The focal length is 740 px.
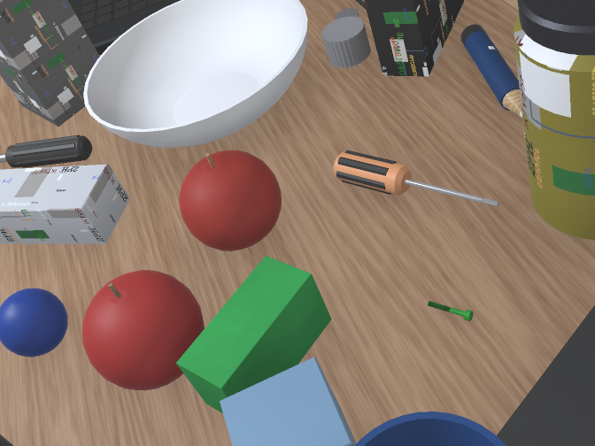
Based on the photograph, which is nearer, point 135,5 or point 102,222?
point 102,222

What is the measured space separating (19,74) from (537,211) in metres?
0.44

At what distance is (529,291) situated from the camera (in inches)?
15.79

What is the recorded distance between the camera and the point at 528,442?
0.32m

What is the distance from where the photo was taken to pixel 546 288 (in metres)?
0.40

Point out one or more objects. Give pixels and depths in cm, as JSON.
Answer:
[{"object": "screwdriver", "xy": [33, 154], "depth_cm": 61.1}, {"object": "bolt", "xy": [465, 314], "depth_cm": 39.7}, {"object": "box", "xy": [11, 206], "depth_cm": 53.2}]

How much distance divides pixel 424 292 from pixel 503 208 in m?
0.07

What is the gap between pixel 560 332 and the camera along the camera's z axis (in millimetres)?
379

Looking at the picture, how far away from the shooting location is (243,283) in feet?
1.33

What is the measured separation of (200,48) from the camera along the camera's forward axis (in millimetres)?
649

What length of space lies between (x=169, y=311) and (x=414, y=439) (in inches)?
6.27

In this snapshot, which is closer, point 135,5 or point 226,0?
point 226,0

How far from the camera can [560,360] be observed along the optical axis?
345 mm

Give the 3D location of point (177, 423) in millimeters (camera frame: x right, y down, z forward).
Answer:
(-66, 110, 409)

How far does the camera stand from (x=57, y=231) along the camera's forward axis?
53.4 cm

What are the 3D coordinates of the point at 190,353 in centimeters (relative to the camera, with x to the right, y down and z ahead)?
(-5.5, 6.7, 38.4)

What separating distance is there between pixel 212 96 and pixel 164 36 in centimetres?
7.9
